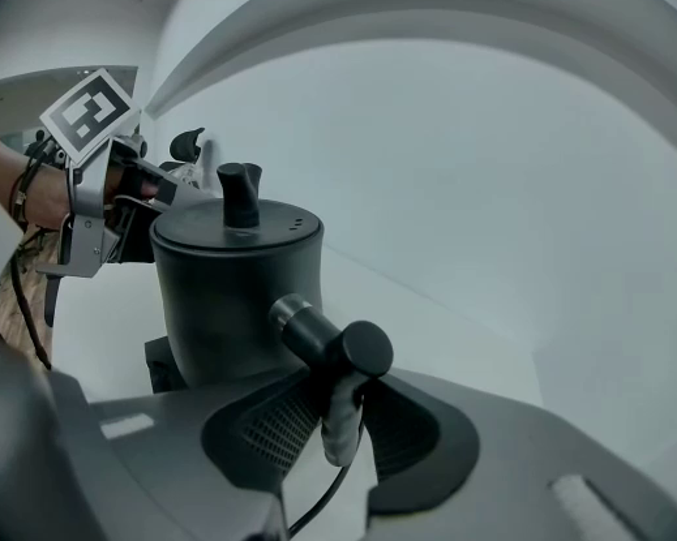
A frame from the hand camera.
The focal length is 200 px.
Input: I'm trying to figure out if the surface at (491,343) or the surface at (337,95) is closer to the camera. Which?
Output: The surface at (491,343).
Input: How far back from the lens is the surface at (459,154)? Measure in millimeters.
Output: Close to 301 mm.
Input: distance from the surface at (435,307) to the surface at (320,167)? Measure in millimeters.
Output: It's about 451 mm.
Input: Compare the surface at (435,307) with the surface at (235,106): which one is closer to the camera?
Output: I'd say the surface at (435,307).
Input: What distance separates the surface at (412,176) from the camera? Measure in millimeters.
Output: Around 366 mm.
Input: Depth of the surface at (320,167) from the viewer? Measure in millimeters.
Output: Estimated at 492 mm.
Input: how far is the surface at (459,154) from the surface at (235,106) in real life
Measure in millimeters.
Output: Looks like 884 mm.
